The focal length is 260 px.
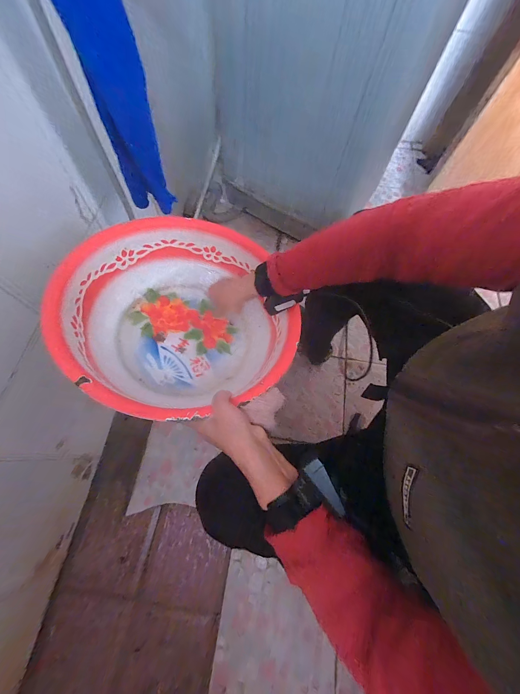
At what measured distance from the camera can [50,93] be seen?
16.12 inches

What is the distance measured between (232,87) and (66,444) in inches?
45.69

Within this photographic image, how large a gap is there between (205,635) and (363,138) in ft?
5.311

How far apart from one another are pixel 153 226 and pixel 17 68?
0.253m

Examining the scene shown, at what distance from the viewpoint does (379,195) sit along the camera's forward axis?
122.9 centimetres

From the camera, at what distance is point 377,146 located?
103.3 cm

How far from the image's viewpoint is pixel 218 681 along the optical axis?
61.9 centimetres

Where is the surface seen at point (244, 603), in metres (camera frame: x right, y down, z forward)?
(-0.042, 0.667, 0.690)

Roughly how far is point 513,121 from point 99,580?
69.62 inches

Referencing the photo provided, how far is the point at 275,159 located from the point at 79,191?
0.850 m

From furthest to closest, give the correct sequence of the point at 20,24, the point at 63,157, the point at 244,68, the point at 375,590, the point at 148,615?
the point at 244,68, the point at 148,615, the point at 63,157, the point at 20,24, the point at 375,590

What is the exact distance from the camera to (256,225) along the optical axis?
43.99 inches

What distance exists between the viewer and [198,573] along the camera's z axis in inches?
27.06

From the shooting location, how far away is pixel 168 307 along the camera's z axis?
1.788ft

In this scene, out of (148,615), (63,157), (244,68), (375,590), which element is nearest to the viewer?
(375,590)

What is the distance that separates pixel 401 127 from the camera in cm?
96.5

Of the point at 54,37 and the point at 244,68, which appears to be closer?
the point at 54,37

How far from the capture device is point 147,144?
1.783ft

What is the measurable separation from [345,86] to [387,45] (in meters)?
0.153

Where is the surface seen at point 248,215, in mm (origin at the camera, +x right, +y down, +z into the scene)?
(-47, -552, 1111)

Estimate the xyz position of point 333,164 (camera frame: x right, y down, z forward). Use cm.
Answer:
(30.9, -76.5, 111.2)

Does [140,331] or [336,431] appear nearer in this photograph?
[140,331]
